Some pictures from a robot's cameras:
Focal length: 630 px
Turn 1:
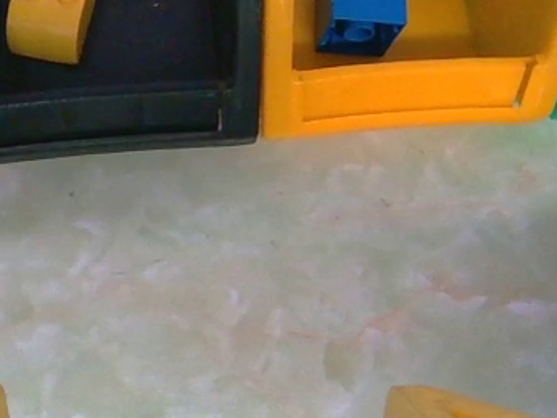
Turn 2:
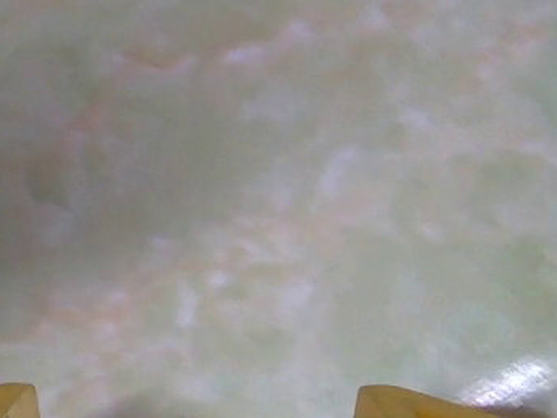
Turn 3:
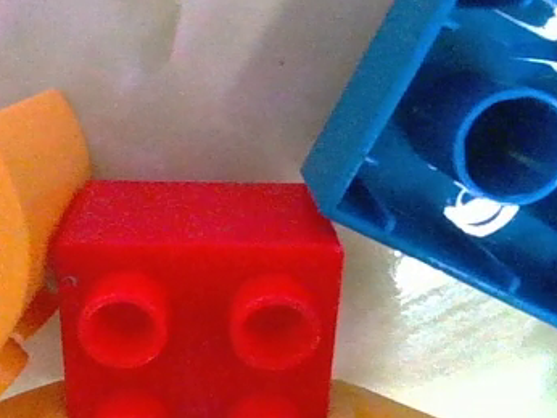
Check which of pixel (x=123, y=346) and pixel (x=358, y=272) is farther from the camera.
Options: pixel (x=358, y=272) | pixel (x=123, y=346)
pixel (x=358, y=272)
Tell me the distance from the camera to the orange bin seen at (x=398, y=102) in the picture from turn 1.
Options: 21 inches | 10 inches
10 inches
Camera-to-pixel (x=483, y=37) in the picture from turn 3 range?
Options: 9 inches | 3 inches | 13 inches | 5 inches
3 inches
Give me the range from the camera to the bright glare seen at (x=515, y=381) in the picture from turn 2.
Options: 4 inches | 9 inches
9 inches
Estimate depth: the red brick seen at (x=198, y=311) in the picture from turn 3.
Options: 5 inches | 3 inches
3 inches
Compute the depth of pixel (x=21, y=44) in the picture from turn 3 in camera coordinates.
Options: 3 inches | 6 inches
3 inches
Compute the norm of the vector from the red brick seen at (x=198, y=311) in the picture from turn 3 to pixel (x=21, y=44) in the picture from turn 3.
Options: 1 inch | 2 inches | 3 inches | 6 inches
2 inches
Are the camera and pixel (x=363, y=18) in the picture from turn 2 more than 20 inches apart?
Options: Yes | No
No
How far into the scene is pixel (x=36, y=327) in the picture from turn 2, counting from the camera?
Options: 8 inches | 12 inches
8 inches
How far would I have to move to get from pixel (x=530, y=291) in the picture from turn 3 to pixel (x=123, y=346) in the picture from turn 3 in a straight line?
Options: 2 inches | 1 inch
2 inches
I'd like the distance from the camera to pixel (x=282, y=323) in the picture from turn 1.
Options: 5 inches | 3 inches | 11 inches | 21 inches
11 inches
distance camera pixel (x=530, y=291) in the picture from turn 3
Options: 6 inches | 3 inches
3 inches
